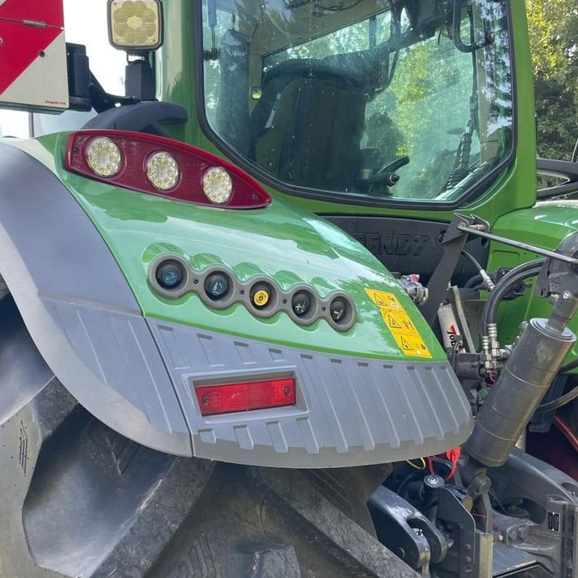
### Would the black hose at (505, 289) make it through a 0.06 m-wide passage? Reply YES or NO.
YES

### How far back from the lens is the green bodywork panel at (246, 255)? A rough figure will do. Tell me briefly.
About 1.7 m from the camera.

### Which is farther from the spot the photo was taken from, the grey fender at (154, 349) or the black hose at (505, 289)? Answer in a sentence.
I think the black hose.

